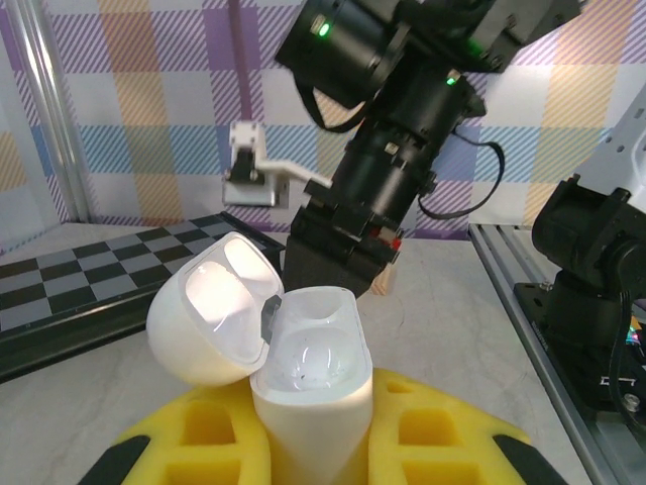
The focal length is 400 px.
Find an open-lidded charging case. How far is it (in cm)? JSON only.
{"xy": [225, 323], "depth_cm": 6.8}
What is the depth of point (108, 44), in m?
0.659
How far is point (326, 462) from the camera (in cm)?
6.2
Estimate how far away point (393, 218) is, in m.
0.254
